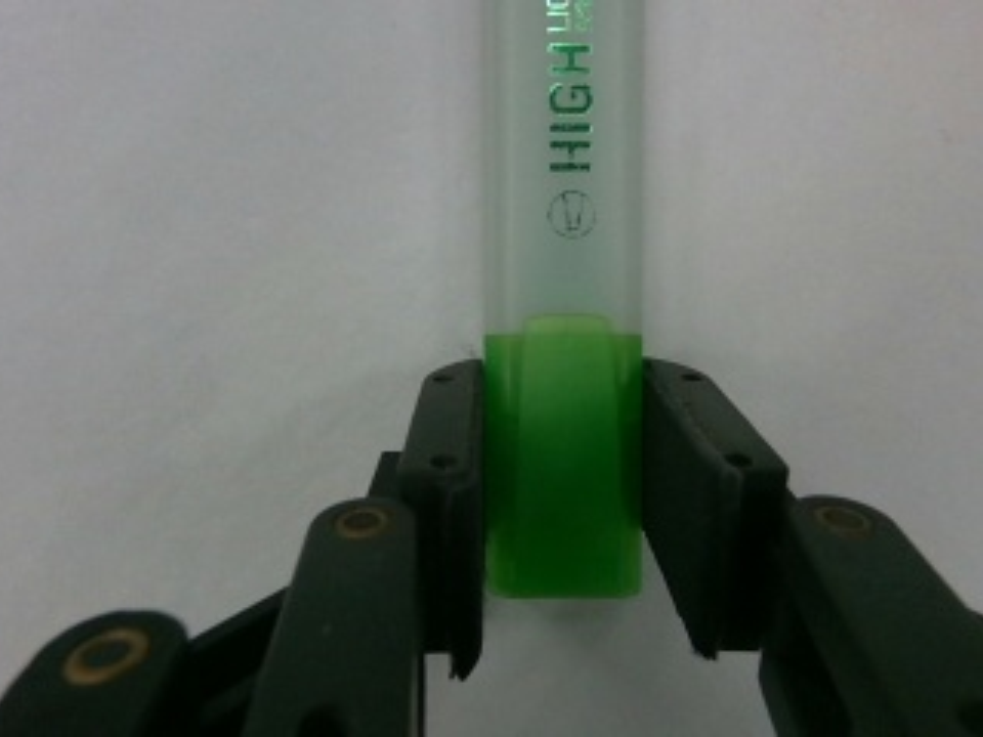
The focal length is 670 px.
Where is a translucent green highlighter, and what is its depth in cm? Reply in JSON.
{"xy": [563, 342], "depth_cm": 8.5}
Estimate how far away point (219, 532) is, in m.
0.110
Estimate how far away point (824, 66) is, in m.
0.110
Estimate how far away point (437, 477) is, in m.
0.068
